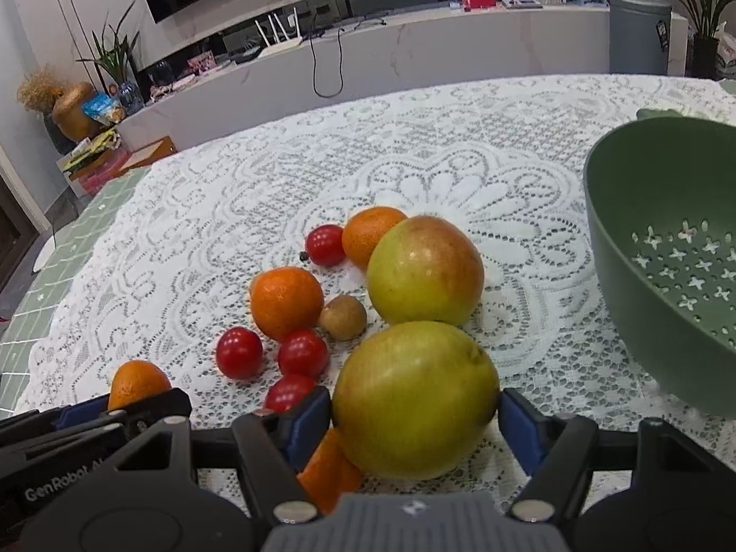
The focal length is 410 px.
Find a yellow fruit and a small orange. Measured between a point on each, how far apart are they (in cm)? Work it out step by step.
Yellow fruit: pixel (414, 402), depth ≈ 12.5 cm
Small orange: pixel (365, 228), depth ≈ 25.7 cm
Difference in the image plane ≈ 8.4 cm
Depth difference = 25.7 - 12.5 = 13.2 cm
Total distance = √(difference in the image plane² + depth difference²) = √(8.4² + 13.2²) = 15.6 cm
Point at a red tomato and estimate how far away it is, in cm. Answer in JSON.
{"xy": [239, 345], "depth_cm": 22.7}
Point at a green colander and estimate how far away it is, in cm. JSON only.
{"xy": [723, 243], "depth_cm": 23.1}
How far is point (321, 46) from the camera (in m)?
1.403
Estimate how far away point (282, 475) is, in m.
0.068
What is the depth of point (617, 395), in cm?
18.9
